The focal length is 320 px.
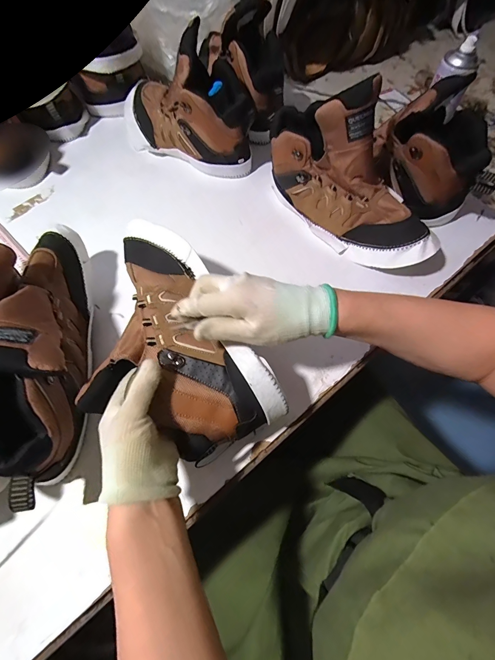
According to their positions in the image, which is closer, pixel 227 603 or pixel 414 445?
pixel 227 603

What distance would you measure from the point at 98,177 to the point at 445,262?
61.7cm

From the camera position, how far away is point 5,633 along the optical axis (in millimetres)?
309

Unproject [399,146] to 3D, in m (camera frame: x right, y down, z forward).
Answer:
(0.215, -0.259, 0.452)

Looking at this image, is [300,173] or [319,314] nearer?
[319,314]

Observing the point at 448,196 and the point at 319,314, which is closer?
the point at 319,314

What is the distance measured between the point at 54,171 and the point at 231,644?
815mm

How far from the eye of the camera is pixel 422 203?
0.476 meters

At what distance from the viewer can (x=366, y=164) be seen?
42.2 cm

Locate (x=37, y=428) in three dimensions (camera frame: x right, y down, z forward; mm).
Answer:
(-191, 89, 292)

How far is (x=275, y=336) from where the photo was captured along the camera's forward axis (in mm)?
291

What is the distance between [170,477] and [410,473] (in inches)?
15.12

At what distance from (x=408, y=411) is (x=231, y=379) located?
0.985m

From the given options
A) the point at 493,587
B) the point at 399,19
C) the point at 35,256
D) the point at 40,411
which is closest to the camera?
the point at 493,587

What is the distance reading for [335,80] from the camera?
2.783 ft

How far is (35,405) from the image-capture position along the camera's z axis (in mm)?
289

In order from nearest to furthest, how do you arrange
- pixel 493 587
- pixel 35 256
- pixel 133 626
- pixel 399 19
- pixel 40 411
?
1. pixel 493 587
2. pixel 133 626
3. pixel 40 411
4. pixel 35 256
5. pixel 399 19

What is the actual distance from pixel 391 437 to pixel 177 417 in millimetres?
405

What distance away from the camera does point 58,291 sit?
1.281 feet

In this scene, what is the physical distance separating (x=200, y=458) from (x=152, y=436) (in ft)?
0.255

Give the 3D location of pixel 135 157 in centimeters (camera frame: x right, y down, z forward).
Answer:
(-21.4, -32.8, 61.0)

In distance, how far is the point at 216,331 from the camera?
0.966 feet

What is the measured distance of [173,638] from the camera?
8.83 inches
